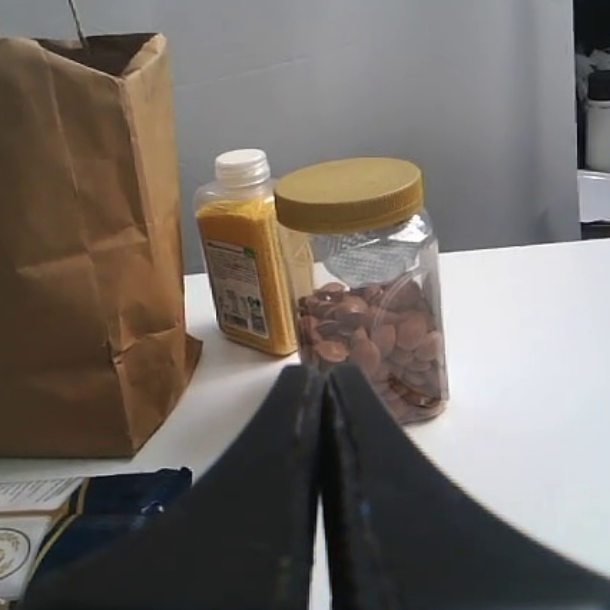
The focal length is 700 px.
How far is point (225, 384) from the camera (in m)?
0.529
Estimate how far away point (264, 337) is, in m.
0.554
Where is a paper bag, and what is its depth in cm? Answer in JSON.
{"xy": [22, 332], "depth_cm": 43.9}
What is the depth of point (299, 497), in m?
0.075
